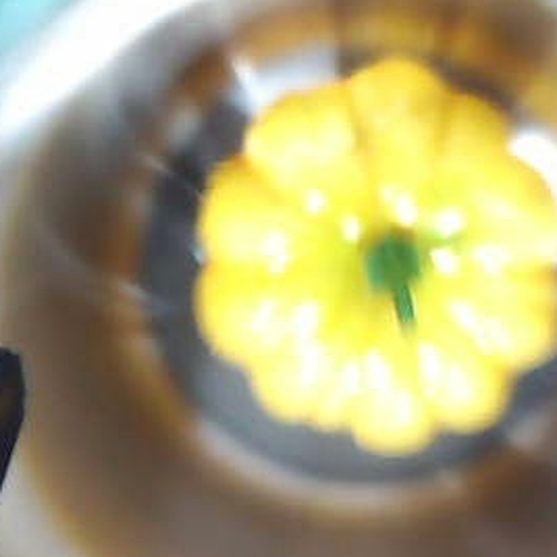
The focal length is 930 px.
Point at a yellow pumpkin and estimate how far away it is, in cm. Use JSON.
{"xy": [385, 260], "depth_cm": 18.9}
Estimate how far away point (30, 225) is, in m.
0.173
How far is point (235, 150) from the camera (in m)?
0.198
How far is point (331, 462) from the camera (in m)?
0.223
